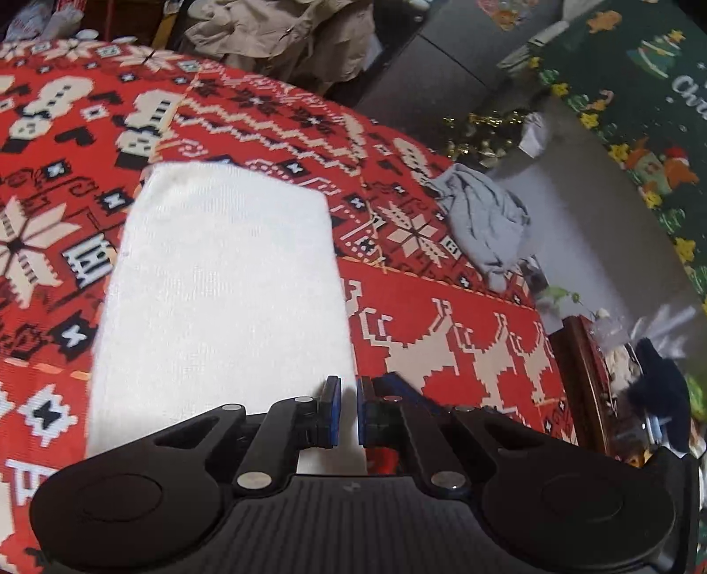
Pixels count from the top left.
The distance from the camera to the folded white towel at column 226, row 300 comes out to 16.0 cm.
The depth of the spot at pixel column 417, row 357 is 27.5 cm.
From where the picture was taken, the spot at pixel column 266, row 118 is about 32.8 cm away.
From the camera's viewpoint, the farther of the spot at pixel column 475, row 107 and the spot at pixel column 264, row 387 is the spot at pixel column 475, row 107.
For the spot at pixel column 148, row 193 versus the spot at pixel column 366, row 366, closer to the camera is the spot at pixel column 148, row 193.
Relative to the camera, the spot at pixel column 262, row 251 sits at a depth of 18.6 cm.
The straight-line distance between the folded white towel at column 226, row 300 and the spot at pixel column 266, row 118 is 27.7 cm.
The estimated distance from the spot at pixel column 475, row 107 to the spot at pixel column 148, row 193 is 167.5 cm.
